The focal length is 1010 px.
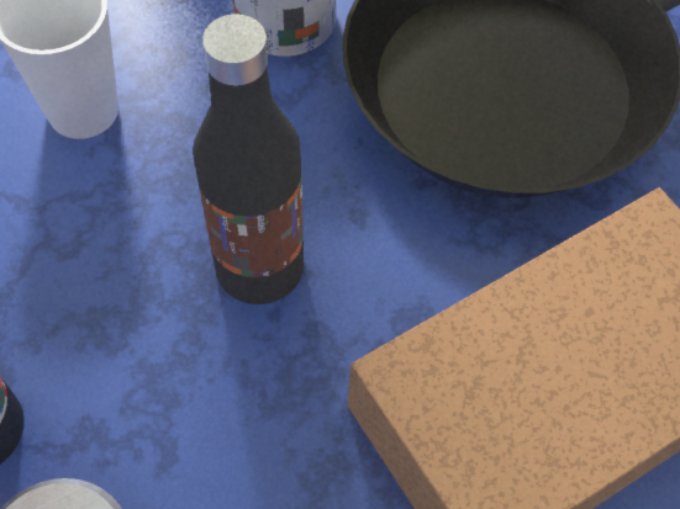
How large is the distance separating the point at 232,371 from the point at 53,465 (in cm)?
12.2

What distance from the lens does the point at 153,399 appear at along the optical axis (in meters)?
0.64

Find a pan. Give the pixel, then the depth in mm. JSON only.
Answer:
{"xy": [527, 54], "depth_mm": 766}

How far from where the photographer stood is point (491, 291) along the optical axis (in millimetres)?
596

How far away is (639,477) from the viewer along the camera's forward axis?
2.023ft

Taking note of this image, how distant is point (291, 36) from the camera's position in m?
0.74

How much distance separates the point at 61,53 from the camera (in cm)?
63.0

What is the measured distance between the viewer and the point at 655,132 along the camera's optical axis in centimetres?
68.7

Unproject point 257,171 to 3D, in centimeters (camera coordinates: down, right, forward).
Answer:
(-4.4, -4.4, 53.7)

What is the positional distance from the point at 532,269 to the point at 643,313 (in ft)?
0.22

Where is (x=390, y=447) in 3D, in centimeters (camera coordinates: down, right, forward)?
(11.1, 2.9, 58.5)

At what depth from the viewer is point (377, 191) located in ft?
2.33

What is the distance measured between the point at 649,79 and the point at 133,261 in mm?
390

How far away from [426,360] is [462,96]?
9.82 inches

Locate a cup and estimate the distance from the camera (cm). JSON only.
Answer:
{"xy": [53, 24], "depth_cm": 69.7}

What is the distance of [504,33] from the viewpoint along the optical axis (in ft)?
2.54
